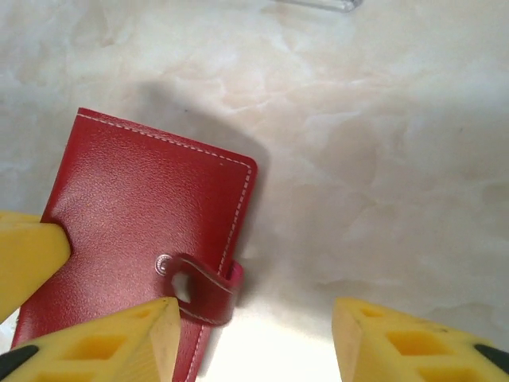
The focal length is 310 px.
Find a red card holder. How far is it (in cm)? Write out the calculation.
Pixel: (149, 202)
Opposite edges: (66, 231), (241, 272)
Size in the image = √((241 − 66)² + (272 − 231)²) = 180 px
Actual size ≈ 7.3 cm
Distance from the camera = focal length × actual size / size in the image = 310 × 7.3 / 180 = 12.6 cm
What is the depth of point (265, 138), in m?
0.133
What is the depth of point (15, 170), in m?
0.198
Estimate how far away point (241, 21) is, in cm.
14.1
